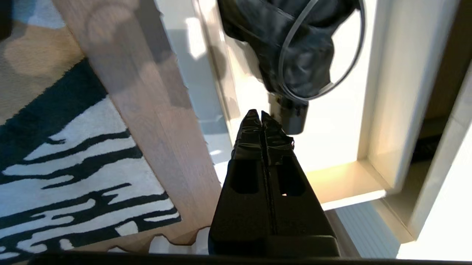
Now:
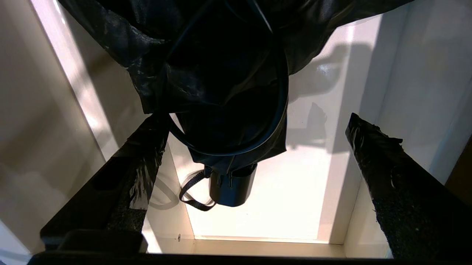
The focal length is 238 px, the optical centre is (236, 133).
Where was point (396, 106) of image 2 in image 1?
[395, 39]
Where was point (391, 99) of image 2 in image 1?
[391, 36]
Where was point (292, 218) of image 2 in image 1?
[329, 145]
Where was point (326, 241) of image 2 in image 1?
[356, 158]
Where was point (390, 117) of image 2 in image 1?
[392, 48]
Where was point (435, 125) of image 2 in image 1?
[425, 41]
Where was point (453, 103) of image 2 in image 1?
[434, 24]
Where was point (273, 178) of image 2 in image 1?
[314, 114]
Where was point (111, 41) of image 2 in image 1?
[254, 18]
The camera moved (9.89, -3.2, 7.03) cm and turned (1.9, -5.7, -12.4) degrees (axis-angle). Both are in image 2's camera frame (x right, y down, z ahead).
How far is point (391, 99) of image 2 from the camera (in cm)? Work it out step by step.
In image 1: (391, 36)
Lens distortion: small
With the camera's turn undone = (391, 36) rotated by (-1.9, 5.7, 12.4) degrees = (443, 78)
Parallax in x = 443 - 391 = 52 px
Pixels from centre = 443 - 236 = 207 px
Depth = (focal length * move right - pixels from centre * move ahead) / parallax = (238 * 9.89 - 207 * 7.03) / 52 = (2353.82 - 1455.21) / 52 = 898.61 / 52 = 17.3 cm
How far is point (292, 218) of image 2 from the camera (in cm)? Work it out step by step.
In image 1: (329, 145)
Lens distortion: small
With the camera's turn undone = (329, 145) rotated by (-1.9, 5.7, 12.4) degrees = (352, 177)
Parallax in x = 352 - 292 = 60 px
Pixels from centre = 352 - 236 = 116 px
Depth = (focal length * move right - pixels from centre * move ahead) / parallax = (238 * 9.89 - 116 * 7.03) / 60 = (2353.82 - 815.48) / 60 = 1538.34 / 60 = 25.6 cm
